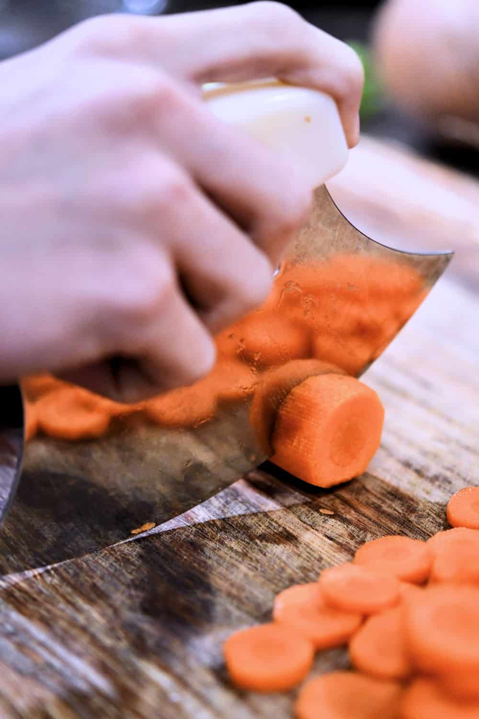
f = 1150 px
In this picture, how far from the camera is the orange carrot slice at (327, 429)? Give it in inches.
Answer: About 12.7 inches.
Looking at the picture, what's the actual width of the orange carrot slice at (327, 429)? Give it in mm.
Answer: My estimate is 30 millimeters.
